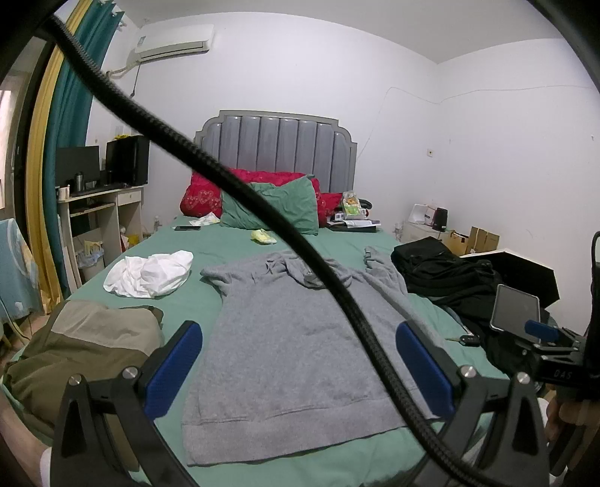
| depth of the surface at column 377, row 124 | 78.9in. |
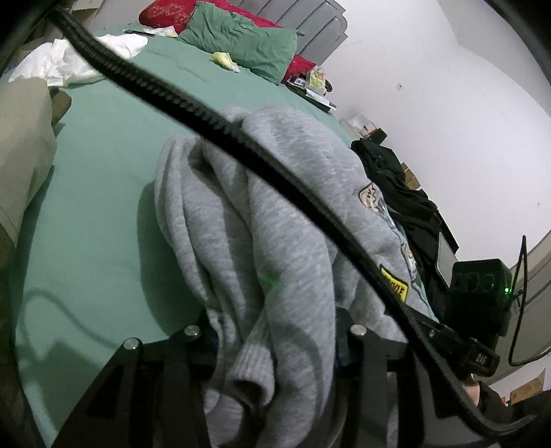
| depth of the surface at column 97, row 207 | 5.3in. |
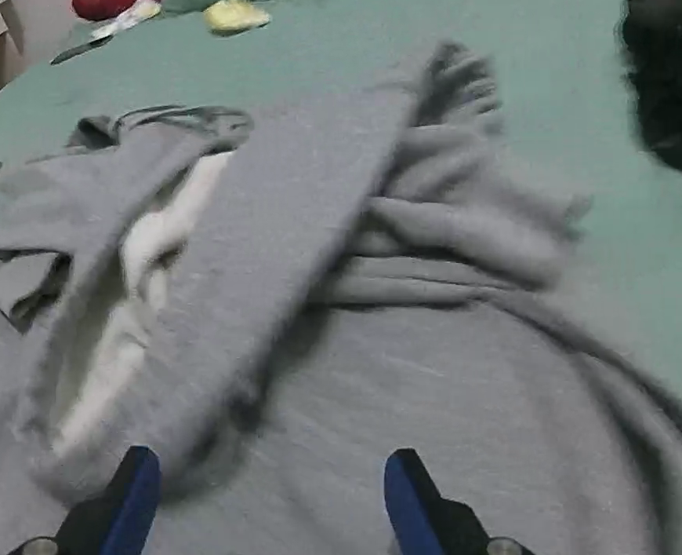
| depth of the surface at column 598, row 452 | 8.0in. |
